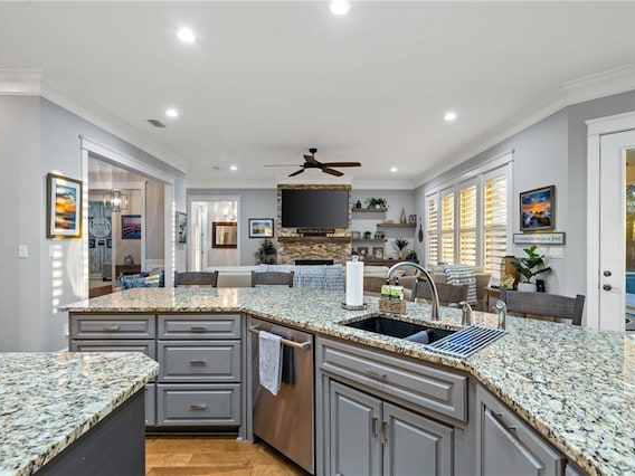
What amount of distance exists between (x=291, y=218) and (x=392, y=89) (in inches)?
187

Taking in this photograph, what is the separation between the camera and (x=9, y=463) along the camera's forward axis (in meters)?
0.64

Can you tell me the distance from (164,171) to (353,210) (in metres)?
4.26

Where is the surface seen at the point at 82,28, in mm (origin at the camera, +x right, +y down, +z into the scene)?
(-1644, -1467, 2398)

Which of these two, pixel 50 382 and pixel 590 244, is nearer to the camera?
pixel 50 382

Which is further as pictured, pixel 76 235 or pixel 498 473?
pixel 76 235

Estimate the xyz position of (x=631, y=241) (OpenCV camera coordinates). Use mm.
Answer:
(2753, 34, 2872)

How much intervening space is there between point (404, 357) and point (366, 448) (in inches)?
20.1

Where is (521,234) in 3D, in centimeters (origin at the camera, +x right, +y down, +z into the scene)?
(240, -5, 389)

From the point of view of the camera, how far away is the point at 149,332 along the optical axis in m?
2.24

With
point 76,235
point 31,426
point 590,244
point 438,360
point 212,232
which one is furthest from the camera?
point 212,232

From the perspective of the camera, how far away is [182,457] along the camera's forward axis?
6.99 feet

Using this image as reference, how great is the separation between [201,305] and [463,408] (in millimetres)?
1689

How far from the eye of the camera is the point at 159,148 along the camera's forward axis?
542 centimetres

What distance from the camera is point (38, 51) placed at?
274 centimetres

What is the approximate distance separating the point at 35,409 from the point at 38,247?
305cm

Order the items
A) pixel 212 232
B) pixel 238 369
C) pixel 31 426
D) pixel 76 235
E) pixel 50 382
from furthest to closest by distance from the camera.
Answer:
1. pixel 212 232
2. pixel 76 235
3. pixel 238 369
4. pixel 50 382
5. pixel 31 426

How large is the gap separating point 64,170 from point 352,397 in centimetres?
365

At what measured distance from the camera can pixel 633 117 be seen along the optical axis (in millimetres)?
2811

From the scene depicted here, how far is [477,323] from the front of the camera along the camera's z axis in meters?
1.69

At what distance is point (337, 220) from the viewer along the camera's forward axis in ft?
25.3

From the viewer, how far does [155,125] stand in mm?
4423

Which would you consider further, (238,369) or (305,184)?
(305,184)
